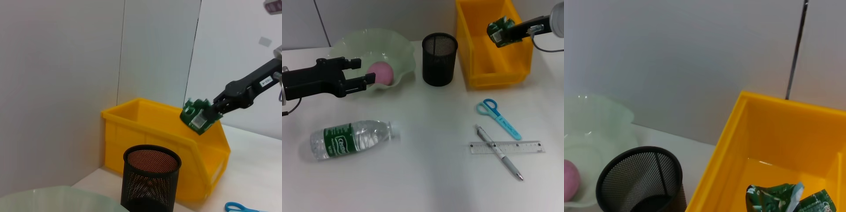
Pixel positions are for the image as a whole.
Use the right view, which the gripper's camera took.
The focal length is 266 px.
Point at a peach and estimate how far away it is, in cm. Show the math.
Location: (571, 179)
Edge pixels: (572, 163), (572, 197)
Size in the image = 197 - 163 = 34 px
Real size ≈ 4.2 cm
Distance from the camera = focal length * real size / size in the image = 266 * 4.2 / 34 = 32.9 cm
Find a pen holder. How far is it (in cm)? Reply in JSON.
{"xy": [641, 176], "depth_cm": 30.4}
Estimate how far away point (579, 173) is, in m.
0.35
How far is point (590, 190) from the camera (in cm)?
36.1
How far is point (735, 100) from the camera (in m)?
0.34
